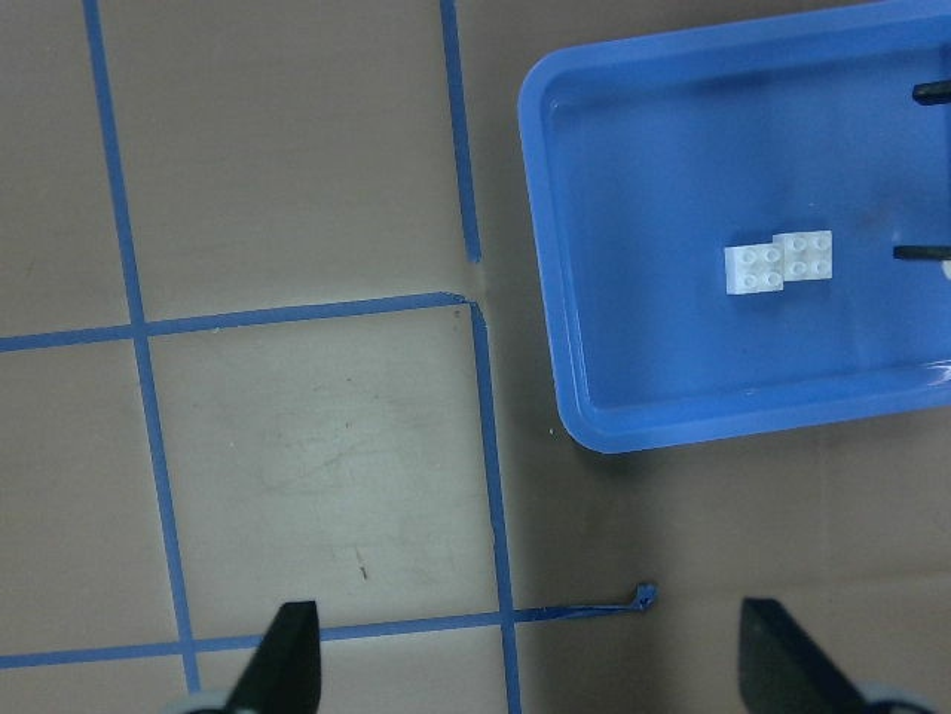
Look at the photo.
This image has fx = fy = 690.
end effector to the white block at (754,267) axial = 12.4 inches.
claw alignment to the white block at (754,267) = Right by 6.7 inches / up by 3.3 inches.
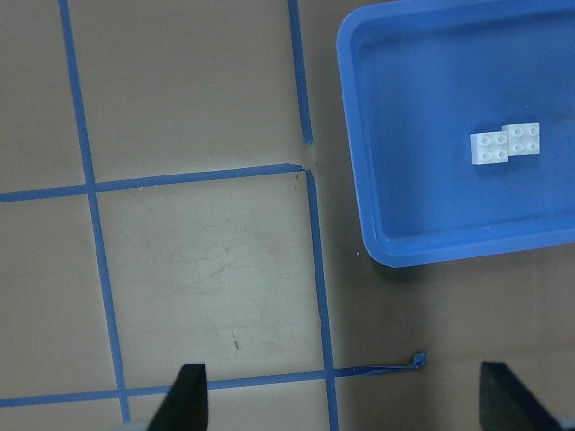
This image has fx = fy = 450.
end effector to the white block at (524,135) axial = 12.4 inches.
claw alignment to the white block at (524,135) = Right by 8.1 inches / up by 3.8 inches.
